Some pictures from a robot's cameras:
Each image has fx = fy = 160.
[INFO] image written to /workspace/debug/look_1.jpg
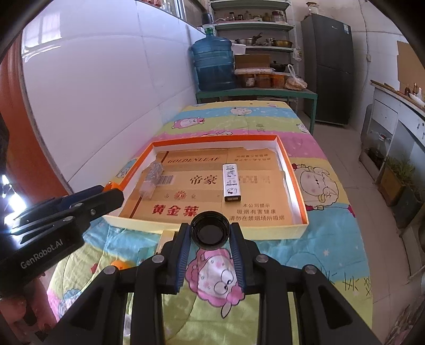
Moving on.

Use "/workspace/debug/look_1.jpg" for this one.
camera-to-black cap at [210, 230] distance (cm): 12.2
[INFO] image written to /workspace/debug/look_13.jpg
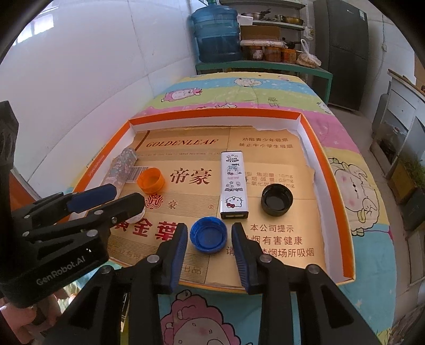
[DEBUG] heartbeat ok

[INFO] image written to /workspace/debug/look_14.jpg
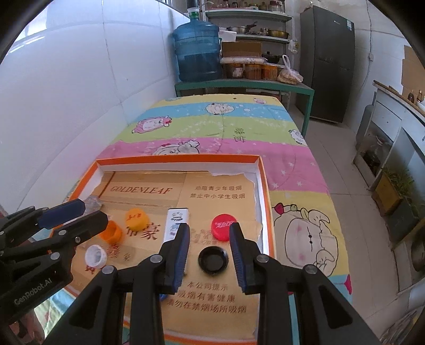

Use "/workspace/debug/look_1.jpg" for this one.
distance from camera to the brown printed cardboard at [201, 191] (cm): 27.0
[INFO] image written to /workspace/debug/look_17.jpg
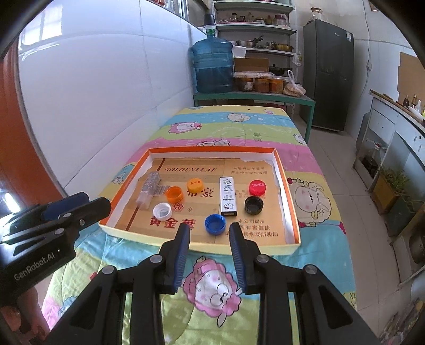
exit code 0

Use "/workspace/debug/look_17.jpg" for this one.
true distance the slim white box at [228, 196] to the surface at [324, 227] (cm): 17.6
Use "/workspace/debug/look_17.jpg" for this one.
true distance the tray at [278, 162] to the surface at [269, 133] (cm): 20.8
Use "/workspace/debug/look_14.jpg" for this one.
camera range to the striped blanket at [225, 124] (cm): 37.3
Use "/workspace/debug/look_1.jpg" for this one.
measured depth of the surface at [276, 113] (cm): 52.1
